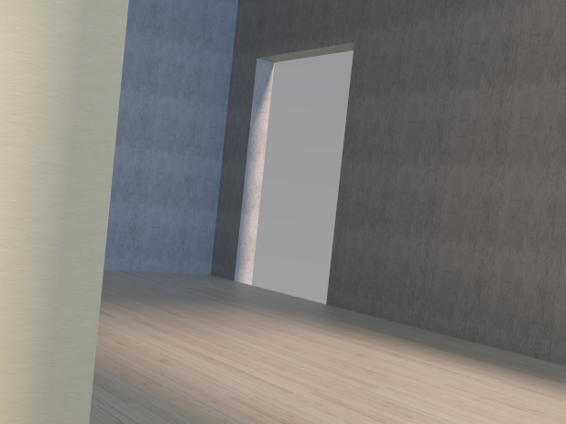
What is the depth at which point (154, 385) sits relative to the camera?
305cm

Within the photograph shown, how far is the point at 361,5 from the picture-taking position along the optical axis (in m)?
6.33

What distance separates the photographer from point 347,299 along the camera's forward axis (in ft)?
20.2

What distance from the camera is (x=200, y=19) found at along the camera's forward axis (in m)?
7.71

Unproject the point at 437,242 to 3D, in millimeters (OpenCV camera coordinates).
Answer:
(1037, 203, 5406)

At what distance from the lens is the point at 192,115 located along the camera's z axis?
7.73 m

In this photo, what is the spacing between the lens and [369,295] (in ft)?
19.5

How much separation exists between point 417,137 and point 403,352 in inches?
71.9

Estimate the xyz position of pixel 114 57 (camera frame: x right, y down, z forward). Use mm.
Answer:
(-357, -327, 1766)

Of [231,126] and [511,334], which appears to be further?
[231,126]

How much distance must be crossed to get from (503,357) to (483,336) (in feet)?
1.46

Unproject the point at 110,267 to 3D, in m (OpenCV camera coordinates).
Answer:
(-1.54, 0.50, 7.37)

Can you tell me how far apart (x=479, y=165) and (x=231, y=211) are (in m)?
3.10

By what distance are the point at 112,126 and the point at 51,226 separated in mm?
248

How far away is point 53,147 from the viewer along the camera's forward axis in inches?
67.2

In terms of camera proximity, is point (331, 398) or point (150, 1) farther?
point (150, 1)

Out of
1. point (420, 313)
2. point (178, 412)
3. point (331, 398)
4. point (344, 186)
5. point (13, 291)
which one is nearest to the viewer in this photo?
point (13, 291)

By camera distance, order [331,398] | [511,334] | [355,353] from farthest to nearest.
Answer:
[511,334]
[355,353]
[331,398]

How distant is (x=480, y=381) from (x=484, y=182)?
1.71 m

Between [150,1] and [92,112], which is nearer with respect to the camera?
[92,112]

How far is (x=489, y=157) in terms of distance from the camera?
5090mm

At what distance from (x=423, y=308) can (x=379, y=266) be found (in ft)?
1.80

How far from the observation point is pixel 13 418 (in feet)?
5.55
